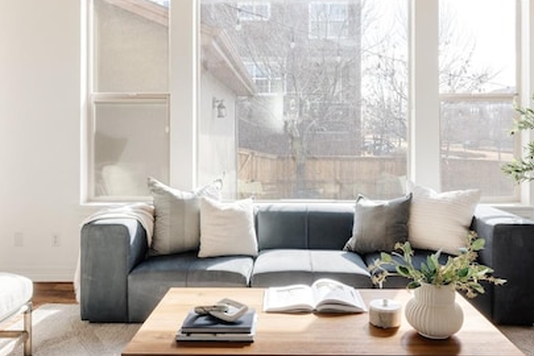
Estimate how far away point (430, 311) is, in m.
1.77
